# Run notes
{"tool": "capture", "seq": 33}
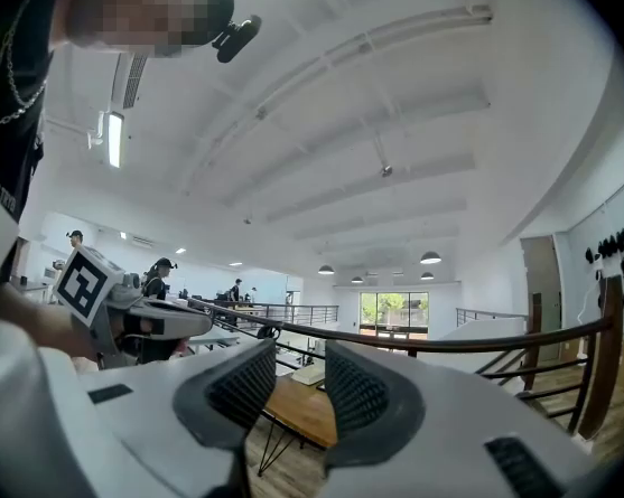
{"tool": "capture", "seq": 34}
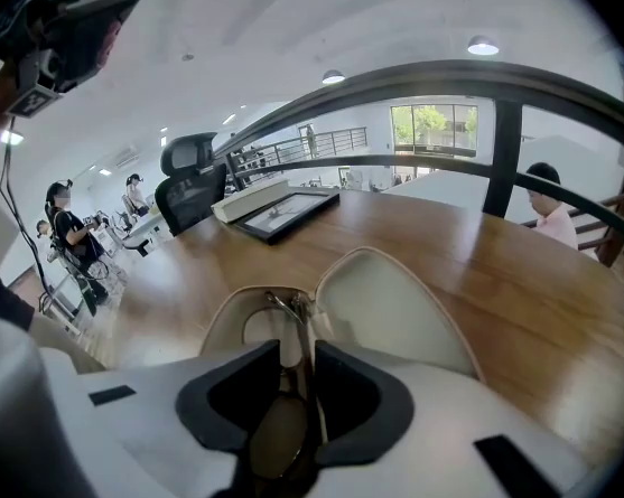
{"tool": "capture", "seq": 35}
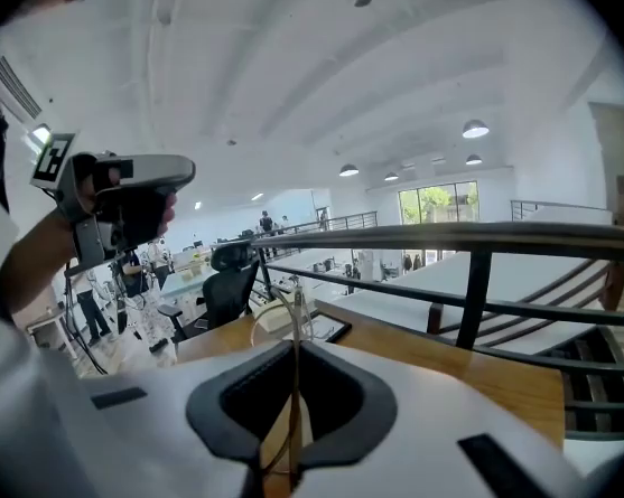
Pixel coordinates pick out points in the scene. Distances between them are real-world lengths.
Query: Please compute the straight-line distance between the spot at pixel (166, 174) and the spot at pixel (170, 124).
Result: Straight line: 3.93 m.
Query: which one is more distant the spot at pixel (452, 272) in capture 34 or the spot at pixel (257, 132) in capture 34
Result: The spot at pixel (257, 132) in capture 34 lies farther out.
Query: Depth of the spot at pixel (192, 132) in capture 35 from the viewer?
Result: About 2.73 m.
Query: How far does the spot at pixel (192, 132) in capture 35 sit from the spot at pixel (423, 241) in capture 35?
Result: Around 4.41 m, point to point.
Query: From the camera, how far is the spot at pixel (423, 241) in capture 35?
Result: The depth is 0.45 m.
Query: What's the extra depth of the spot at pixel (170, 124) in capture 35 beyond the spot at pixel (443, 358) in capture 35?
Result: Around 1.87 m deeper.
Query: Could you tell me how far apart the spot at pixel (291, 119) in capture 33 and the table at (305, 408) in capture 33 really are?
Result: ~2.99 m
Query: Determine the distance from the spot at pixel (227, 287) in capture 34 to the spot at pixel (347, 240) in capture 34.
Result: That's roughly 0.18 m.
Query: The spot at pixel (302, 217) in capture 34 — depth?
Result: That's 0.31 m.
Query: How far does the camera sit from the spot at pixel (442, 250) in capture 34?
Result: Roughly 0.18 m.
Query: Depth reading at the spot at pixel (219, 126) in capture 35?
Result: It's roughly 2.93 m from the lens.
